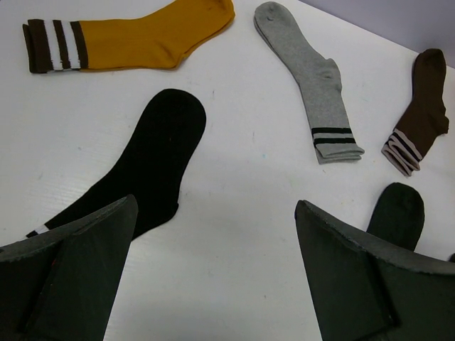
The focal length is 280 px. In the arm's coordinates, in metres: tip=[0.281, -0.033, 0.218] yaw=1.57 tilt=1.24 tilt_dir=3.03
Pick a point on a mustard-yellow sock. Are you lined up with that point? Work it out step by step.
Mustard-yellow sock: at (157, 40)
Spot straight below the gripper: (167, 241)
Error right in the picture: about -0.040 m
Error up in the picture: about 0.281 m
Picture right, in the arm's axes = (cos(yaw), sin(yaw)) = (cos(1.57), sin(1.57)) = (0.001, 1.000)
Picture up, in the arm's axes = (-sin(yaw), cos(yaw)) = (-1.000, 0.001)
Move = error right * picture right + error up * picture up = -0.040 * (0.001, 1.000) + 0.281 * (-1.000, 0.001) = (-0.281, -0.040) m
New position = tip + move = (0.281, -0.033) + (-0.281, -0.040) = (0.000, -0.073) m
Distance to move = sqrt((-0.281)^2 + (-0.040)^2) = 0.284 m
Lined up (within 0.02 m)? 0.284 >= 0.02, so no
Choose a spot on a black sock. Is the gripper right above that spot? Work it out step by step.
Black sock: at (149, 170)
Spot straight below the gripper: (167, 241)
Error right in the picture: about -0.030 m
Error up in the picture: about 0.086 m
Picture right, in the arm's axes = (cos(yaw), sin(yaw)) = (cos(1.57), sin(1.57)) = (0.001, 1.000)
Picture up, in the arm's axes = (-sin(yaw), cos(yaw)) = (-1.000, 0.001)
Move = error right * picture right + error up * picture up = -0.030 * (0.001, 1.000) + 0.086 * (-1.000, 0.001) = (-0.086, -0.030) m
New position = tip + move = (0.281, -0.033) + (-0.086, -0.030) = (0.195, -0.063) m
Distance to move = sqrt((-0.086)^2 + (-0.030)^2) = 0.091 m
Lined up (within 0.02 m)? 0.091 >= 0.02, so no
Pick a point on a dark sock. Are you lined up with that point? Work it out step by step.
Dark sock: at (399, 214)
Spot straight below the gripper: (167, 241)
Error right in the picture: about 0.363 m
Error up in the picture: about 0.055 m
Picture right, in the arm's axes = (cos(yaw), sin(yaw)) = (cos(1.57), sin(1.57)) = (0.001, 1.000)
Picture up, in the arm's axes = (-sin(yaw), cos(yaw)) = (-1.000, 0.001)
Move = error right * picture right + error up * picture up = 0.363 * (0.001, 1.000) + 0.055 * (-1.000, 0.001) = (-0.055, 0.363) m
New position = tip + move = (0.281, -0.033) + (-0.055, 0.363) = (0.226, 0.330) m
Distance to move = sqrt((-0.055)^2 + 0.363^2) = 0.367 m
Lined up (within 0.02 m)? 0.367 >= 0.02, so no
